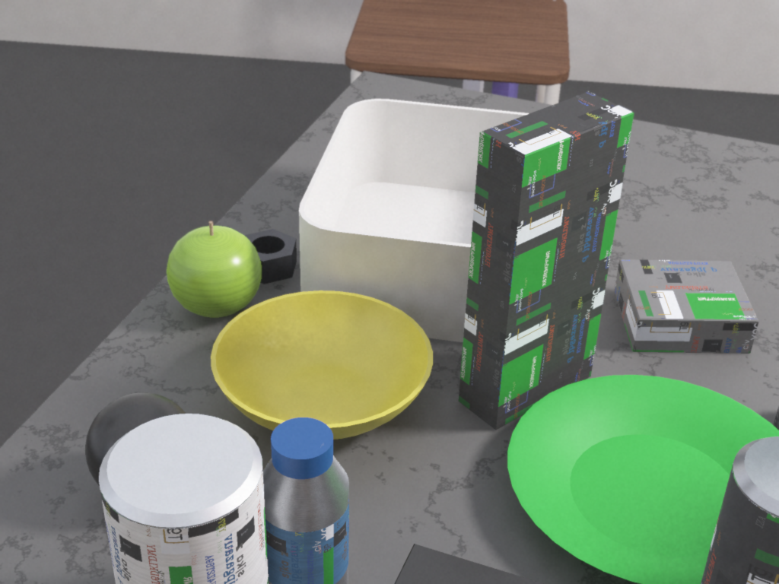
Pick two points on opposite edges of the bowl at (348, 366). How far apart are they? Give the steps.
Actual size: about 13.5 cm
Opposite edges: (213, 346), (427, 378)
Apparent size = sqrt((427 - 213)^2 + (378 - 346)^2) = 216 px
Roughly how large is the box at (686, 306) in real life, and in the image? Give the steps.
Actual size: about 9.0 cm
Opposite edges: (618, 305), (751, 307)
Apparent size = sqrt((751 - 618)^2 + (307 - 305)^2) = 133 px
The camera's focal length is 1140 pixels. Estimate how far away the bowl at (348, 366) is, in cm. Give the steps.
Depth = focal length * actual size / apparent size = 1140 * 13.5 / 216 = 71.2 cm
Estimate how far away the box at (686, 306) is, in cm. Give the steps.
Depth = focal length * actual size / apparent size = 1140 * 9.0 / 133 = 77.1 cm
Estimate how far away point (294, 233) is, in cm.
89.2
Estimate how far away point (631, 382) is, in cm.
72.2
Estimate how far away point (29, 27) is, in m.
3.35
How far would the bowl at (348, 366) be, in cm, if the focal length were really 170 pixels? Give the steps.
Depth = focal length * actual size / apparent size = 170 * 13.5 / 216 = 10.6 cm
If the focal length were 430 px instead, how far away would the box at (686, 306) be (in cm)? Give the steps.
Depth = focal length * actual size / apparent size = 430 * 9.0 / 133 = 29.1 cm
